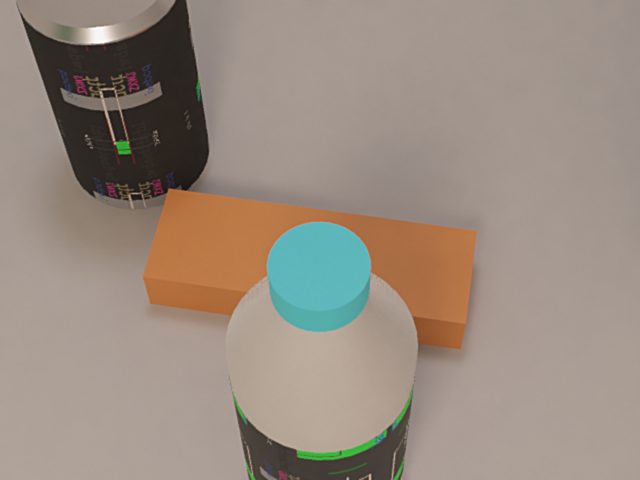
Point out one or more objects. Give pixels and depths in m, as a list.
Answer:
- bottle (322, 363): 0.346 m

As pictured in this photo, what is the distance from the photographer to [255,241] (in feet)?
1.644

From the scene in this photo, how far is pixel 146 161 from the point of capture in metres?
0.505

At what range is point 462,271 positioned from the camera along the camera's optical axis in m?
0.491

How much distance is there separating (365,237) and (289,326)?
16.3 centimetres

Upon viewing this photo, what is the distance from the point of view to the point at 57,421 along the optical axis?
0.483 metres

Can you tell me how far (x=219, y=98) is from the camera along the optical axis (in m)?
0.574

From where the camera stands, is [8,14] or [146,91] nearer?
[146,91]

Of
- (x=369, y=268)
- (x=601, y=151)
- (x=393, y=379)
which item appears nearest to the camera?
(x=369, y=268)

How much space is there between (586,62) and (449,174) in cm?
10.0

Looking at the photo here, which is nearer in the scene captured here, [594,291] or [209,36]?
[594,291]

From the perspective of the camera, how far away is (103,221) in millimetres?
536

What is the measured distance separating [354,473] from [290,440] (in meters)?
0.036

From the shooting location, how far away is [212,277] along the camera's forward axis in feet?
1.614

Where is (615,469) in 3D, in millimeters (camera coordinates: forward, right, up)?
(468, 120, -93)

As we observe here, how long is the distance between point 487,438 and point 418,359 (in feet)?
0.148

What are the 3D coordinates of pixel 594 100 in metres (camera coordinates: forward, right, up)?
(0.570, 0.136, 0.069)

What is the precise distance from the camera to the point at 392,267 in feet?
1.618
